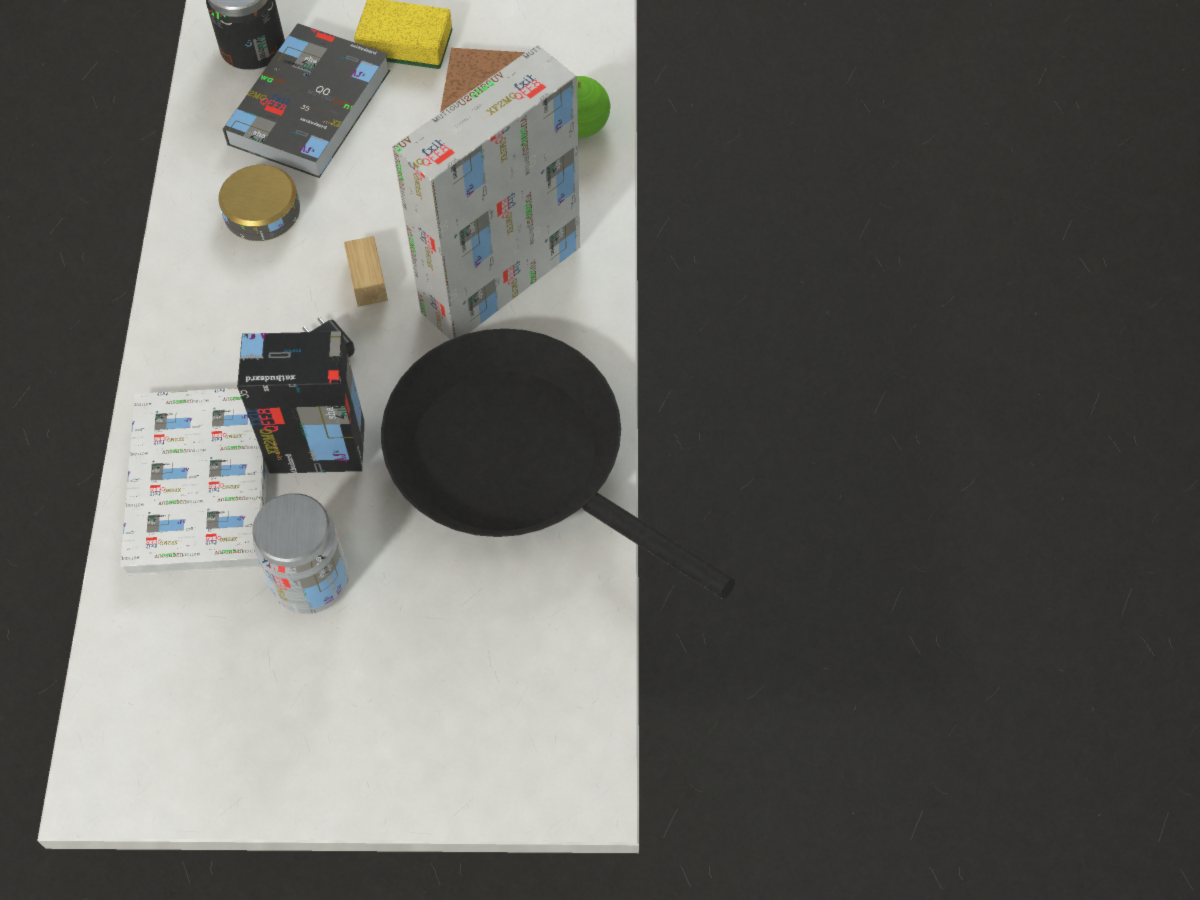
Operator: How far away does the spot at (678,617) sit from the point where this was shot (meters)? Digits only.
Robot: 2.25
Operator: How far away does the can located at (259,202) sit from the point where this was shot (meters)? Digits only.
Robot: 1.80
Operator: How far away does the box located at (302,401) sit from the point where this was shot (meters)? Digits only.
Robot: 1.55
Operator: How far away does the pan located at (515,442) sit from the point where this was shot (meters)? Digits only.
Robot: 1.68
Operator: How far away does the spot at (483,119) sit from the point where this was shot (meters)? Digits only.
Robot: 1.54
